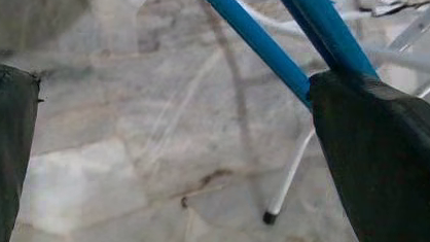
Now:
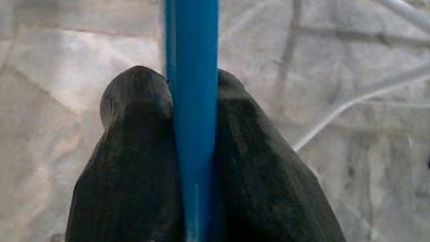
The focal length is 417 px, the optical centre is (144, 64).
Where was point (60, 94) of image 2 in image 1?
[42, 222]
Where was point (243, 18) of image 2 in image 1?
[189, 89]
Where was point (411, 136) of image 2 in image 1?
hidden
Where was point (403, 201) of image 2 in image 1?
hidden
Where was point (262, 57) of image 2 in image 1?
[221, 117]
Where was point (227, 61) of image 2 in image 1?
[190, 133]
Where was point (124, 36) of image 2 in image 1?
[88, 144]
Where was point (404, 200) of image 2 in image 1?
hidden
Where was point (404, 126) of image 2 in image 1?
hidden
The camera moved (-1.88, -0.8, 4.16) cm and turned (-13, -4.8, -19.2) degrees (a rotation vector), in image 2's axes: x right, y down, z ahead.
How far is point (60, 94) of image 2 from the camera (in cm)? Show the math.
Match in image 1: (42, 222)
Lens distortion: small
With the camera's turn undone = (42, 222) rotated by (13, 4.8, 19.2) degrees = (54, 87)
Shift in y = 87 - 94 = -7 px, too small to triangulate
Estimated depth ~ 79.3 cm
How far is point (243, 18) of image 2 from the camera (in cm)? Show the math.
Match in image 1: (189, 89)
Lens distortion: small
With the camera's turn undone = (189, 89) rotated by (13, 4.8, 19.2) degrees = (230, 15)
Shift in x = 230 - 243 = -13 px
Pixels from centre = 230 - 144 = 86 px
Depth = (focal length * move right - pixels from centre * move ahead) / shift = (417 * (-1.88) - 86 * 4.16) / (-13) = (-783.96 - 357.76) / (-13) = -1141.72 / (-13) = 87.8 cm
